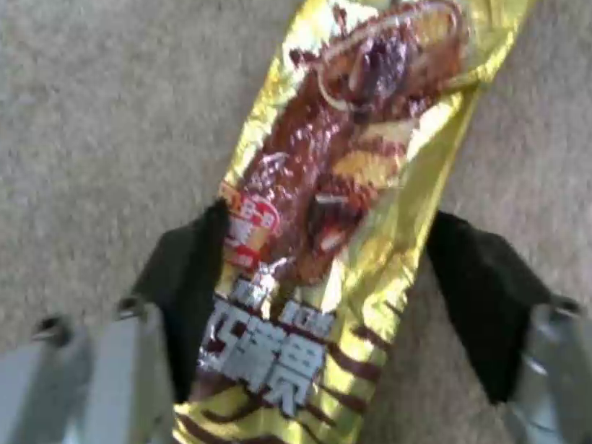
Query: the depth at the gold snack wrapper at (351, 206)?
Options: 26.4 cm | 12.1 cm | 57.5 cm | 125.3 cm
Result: 12.1 cm
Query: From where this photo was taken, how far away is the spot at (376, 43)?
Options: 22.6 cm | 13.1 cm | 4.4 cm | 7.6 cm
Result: 13.1 cm
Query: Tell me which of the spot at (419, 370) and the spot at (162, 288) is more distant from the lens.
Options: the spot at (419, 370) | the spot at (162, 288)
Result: the spot at (419, 370)
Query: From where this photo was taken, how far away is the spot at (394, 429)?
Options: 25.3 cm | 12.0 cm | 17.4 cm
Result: 12.0 cm
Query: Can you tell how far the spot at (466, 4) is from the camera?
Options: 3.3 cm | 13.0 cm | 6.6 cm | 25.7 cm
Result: 13.0 cm
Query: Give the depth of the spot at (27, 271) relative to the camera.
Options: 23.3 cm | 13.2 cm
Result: 13.2 cm
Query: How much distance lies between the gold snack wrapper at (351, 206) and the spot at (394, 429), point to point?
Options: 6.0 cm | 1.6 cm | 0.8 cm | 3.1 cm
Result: 6.0 cm
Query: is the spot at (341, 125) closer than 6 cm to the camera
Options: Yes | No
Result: No
